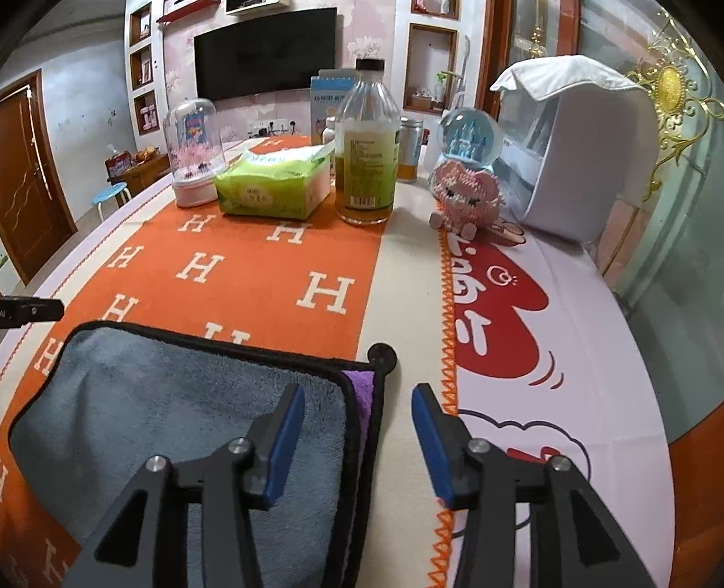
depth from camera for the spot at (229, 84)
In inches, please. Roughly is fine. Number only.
62
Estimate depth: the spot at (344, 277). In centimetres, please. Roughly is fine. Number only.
28
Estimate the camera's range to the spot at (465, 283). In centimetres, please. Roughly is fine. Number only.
29
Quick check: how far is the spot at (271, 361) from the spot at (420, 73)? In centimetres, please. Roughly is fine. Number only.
201
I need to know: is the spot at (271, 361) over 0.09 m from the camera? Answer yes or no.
Yes.
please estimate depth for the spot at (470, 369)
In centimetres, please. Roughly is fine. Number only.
21
